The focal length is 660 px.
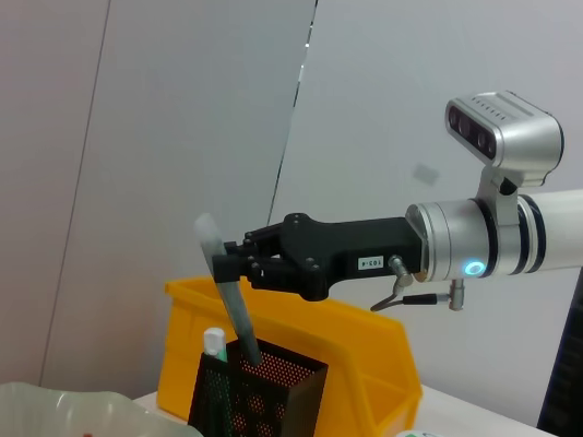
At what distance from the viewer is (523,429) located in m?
0.770

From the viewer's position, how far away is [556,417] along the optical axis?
167.2cm

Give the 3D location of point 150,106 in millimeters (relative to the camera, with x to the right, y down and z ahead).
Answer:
(-134, -106, 626)

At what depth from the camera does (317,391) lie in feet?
1.588

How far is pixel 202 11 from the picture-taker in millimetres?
666

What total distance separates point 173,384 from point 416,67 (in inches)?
20.03

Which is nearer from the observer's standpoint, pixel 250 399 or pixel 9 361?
pixel 250 399

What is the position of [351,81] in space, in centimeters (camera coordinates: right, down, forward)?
(7.9, -18.3, 89.1)

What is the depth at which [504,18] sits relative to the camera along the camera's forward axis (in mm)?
821

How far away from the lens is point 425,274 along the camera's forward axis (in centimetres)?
43.6

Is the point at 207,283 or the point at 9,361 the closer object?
the point at 9,361

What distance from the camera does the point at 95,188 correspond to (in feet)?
1.911

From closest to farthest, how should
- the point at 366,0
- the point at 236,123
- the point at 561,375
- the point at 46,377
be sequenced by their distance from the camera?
1. the point at 46,377
2. the point at 236,123
3. the point at 366,0
4. the point at 561,375

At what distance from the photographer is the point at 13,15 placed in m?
0.463

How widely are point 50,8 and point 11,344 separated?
0.882ft

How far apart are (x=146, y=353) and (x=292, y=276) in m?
0.363

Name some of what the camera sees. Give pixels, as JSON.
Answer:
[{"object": "grey art knife", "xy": [230, 308]}]

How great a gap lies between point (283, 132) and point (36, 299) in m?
0.450
